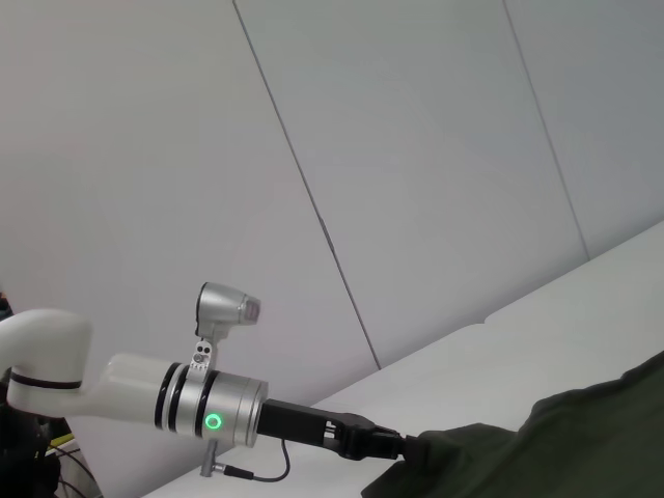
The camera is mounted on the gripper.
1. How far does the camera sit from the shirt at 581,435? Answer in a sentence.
Along the camera's viewing axis, the shirt at 581,435 is 519 mm out.
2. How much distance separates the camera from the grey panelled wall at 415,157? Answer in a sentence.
Seen from the camera, the grey panelled wall at 415,157 lies at a depth of 906 mm.
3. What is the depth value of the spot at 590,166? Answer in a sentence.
The range from the camera to the spot at 590,166 is 1002 mm.
